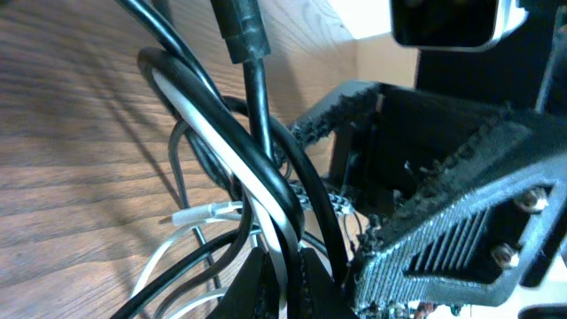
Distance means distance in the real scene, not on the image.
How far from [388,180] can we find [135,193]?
142 mm

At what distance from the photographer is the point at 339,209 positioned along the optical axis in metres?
0.138

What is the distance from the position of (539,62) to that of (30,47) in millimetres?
201

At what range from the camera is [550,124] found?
0.078 metres

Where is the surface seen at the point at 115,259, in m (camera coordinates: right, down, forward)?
(-0.093, 0.054, 0.156)

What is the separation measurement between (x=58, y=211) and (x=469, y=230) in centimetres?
16.6

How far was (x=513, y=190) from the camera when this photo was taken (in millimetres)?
74

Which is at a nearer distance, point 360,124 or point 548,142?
point 548,142

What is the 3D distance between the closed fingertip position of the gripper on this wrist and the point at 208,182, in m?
0.151

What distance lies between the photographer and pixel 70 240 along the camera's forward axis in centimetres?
13.6

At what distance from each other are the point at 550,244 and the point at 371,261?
7.7 centimetres

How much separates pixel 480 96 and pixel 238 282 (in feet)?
0.341

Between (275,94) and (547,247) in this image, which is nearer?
(547,247)

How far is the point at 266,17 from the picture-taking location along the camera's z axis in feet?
1.194

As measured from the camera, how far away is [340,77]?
0.749 m

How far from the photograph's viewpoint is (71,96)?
0.467 feet

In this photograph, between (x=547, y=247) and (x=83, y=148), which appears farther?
(x=83, y=148)

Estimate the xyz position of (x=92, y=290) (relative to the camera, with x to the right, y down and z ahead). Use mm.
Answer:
(-97, 66, 143)

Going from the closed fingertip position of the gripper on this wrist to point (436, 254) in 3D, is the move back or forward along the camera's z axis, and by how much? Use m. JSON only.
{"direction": "back", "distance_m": 0.020}

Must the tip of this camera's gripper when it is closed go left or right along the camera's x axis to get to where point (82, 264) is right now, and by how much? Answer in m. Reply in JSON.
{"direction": "left", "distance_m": 0.099}

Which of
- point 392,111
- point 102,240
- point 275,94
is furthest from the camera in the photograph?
point 275,94

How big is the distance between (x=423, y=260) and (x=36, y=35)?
182mm

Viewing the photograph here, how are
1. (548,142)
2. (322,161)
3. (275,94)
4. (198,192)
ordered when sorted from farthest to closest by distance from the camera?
1. (322,161)
2. (275,94)
3. (198,192)
4. (548,142)

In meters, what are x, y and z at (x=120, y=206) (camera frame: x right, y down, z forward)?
(-0.093, 0.026, 0.161)

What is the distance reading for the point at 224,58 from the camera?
27.0 centimetres

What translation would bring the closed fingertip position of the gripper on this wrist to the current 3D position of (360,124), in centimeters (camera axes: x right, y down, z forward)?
(3.4, -5.0, 3.5)

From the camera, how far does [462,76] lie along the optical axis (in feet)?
0.359
